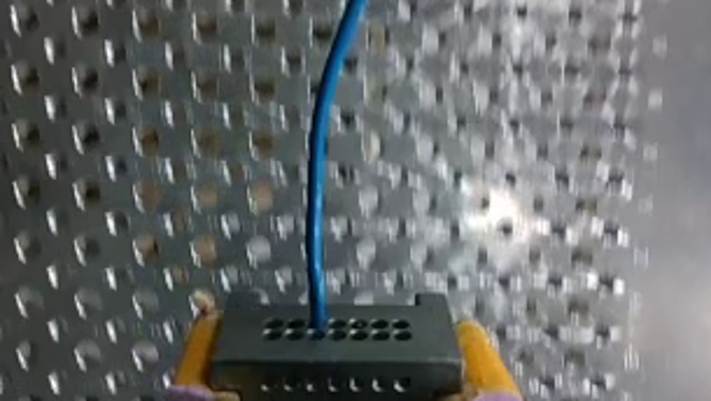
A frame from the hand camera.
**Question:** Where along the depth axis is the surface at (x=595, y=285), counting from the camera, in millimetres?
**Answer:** about 267 millimetres

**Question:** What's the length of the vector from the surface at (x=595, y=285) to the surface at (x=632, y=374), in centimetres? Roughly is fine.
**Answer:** about 4 centimetres

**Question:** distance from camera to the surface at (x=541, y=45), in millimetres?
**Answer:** about 259 millimetres

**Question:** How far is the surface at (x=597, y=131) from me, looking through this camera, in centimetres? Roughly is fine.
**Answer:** about 26 centimetres

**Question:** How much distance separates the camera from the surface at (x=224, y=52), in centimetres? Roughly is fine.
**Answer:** about 25 centimetres

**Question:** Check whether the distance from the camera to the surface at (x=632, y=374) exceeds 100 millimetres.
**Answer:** yep

